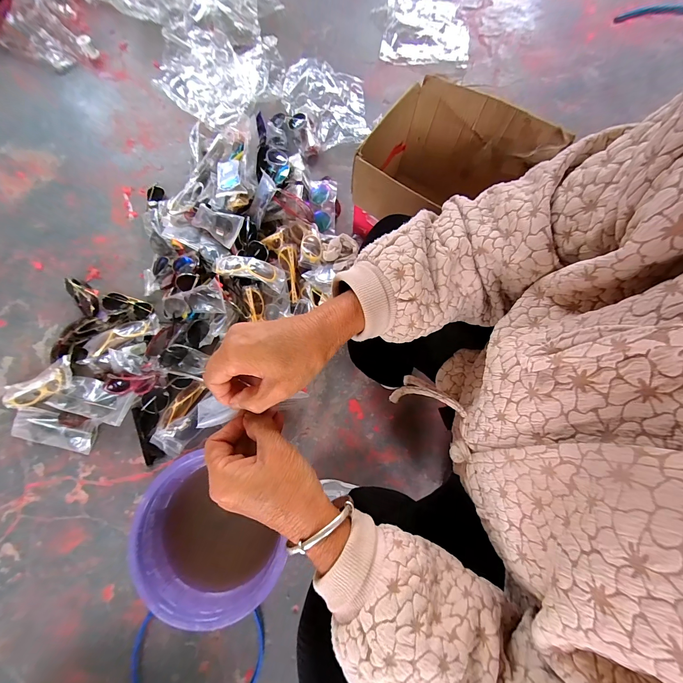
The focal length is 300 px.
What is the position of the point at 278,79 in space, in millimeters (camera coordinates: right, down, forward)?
(-210, -879, 994)

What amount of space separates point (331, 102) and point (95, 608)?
1.406 metres

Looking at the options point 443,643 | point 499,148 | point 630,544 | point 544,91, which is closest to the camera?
point 630,544

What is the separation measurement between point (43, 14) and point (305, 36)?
848 millimetres

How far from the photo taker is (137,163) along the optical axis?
2.918 feet

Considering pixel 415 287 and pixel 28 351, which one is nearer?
pixel 415 287

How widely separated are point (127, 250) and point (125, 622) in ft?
2.859

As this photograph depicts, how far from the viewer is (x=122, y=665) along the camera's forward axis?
1.929ft

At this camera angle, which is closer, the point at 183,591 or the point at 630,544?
the point at 630,544

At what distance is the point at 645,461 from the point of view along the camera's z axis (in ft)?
0.424

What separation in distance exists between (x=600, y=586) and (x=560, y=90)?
1557mm

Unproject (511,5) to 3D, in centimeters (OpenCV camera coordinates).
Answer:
(72.4, -143.3, 126.2)

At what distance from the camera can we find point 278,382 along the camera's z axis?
22.4 centimetres

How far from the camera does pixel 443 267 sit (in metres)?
0.255

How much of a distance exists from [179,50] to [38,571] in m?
1.469

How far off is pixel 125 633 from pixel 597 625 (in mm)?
869

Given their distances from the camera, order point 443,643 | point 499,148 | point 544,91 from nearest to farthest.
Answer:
1. point 443,643
2. point 499,148
3. point 544,91

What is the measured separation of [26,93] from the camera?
0.977m

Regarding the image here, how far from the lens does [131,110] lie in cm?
95.0

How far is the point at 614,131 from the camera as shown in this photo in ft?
0.737

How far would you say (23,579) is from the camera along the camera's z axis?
0.626m

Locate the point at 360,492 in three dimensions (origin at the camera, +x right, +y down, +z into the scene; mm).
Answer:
(39, 301, 588)
